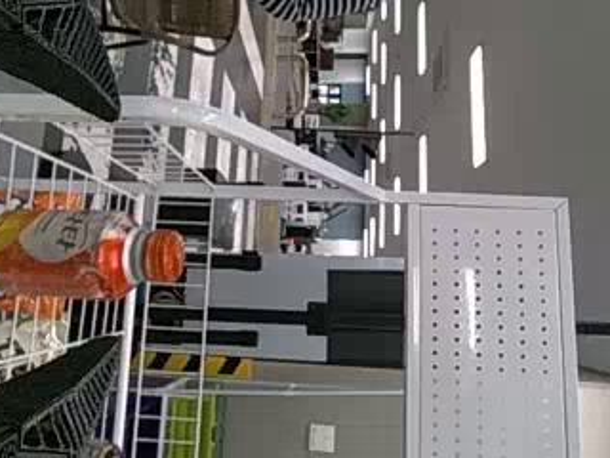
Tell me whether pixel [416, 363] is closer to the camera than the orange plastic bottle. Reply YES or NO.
NO.

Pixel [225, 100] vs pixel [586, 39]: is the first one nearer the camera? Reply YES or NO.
NO.

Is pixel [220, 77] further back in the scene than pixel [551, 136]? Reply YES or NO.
YES.

